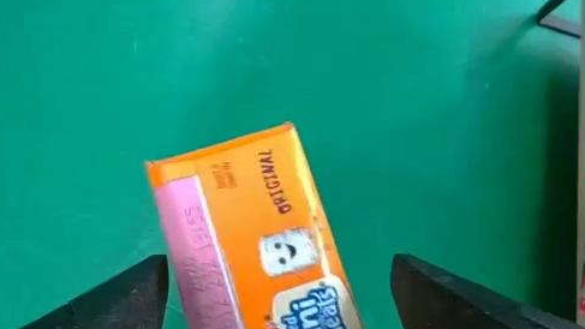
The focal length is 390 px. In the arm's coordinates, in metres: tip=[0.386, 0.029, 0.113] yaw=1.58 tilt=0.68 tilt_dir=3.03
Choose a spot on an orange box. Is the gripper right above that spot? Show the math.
Orange box: at (269, 306)
Going straight down, the gripper lands at: (290, 277)
Offset right in the image ~ -0.008 m
Offset up in the image ~ -0.009 m
Image right, in the arm's axes = (cos(yaw), sin(yaw)) = (cos(1.58), sin(1.58)) = (-0.009, 1.000)
Image up, in the arm's axes = (-sin(yaw), cos(yaw)) = (-1.000, -0.009)
Move = offset right * image right + offset up * image up = -0.008 * (-0.009, 1.000) + (-0.009) * (-1.000, -0.009) = (0.009, -0.008) m
New position = tip + move = (0.386, 0.029) + (0.009, -0.008) = (0.395, 0.021) m
Distance to move = sqrt(0.009**2 + (-0.008)**2) = 0.012 m
Lined up (within 0.02 m)? 0.012 < 0.02, so yes
